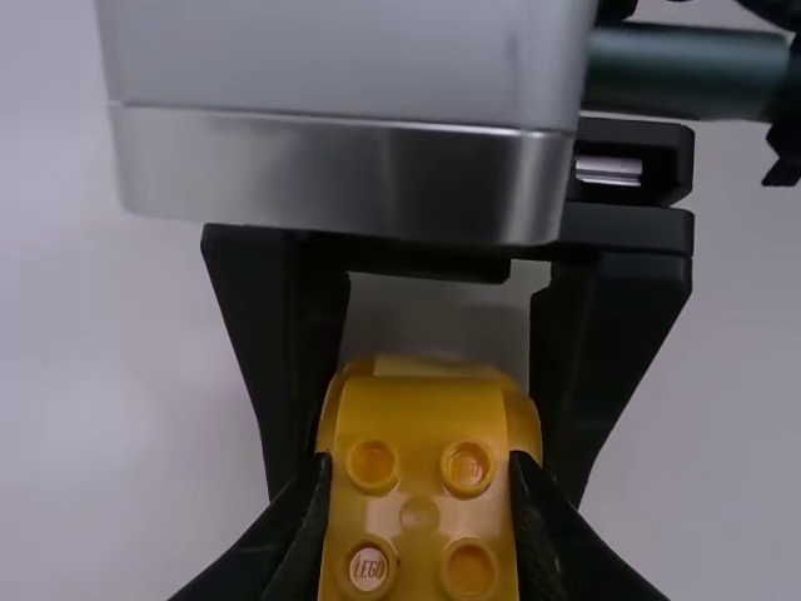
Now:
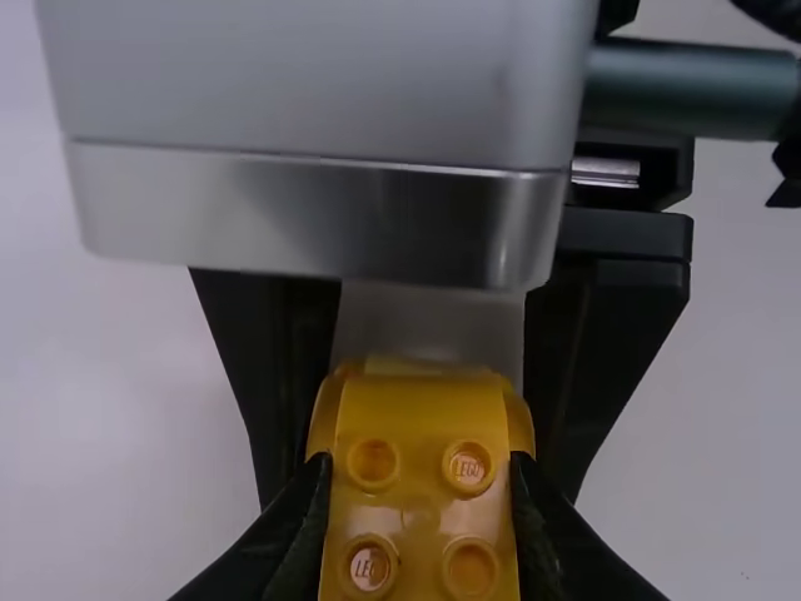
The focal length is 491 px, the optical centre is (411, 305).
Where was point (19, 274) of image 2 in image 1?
[26, 307]
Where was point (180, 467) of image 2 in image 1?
[190, 506]
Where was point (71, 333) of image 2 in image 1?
[79, 367]
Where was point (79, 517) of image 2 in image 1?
[85, 561]
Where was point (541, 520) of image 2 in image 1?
on the gripper
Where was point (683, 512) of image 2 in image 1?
[710, 546]
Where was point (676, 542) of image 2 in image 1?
[704, 578]
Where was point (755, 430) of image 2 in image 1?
[779, 457]
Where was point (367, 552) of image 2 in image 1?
moved
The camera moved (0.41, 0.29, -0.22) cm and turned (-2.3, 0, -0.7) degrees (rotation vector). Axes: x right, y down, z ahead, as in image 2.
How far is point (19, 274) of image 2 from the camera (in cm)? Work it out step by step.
Same point in image 1: (26, 307)
Lens distortion: small
With the camera's turn undone = (26, 307) rotated by (2.3, 0, 0.7) degrees = (26, 283)
Parallax in y = 283 − 274 = 9 px, too small to triangulate
Depth by eye ≈ 16.2 cm
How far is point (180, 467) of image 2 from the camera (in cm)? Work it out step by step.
Same point in image 1: (190, 506)
Lens distortion: small
With the camera's turn undone = (190, 506) rotated by (2.3, 0, 0.7) degrees = (191, 481)
Parallax in y = 481 − 467 = 14 px
Pixels from centre = 481 − 305 = 176 px
Depth = (focal length × move down − pixels from centre × move ahead) / parallax = (491 × 0.29 − 176 × (-0.22)) / 14 = (142.39 − (-38.72)) / 14 = 181.11 / 14 = 12.9 cm
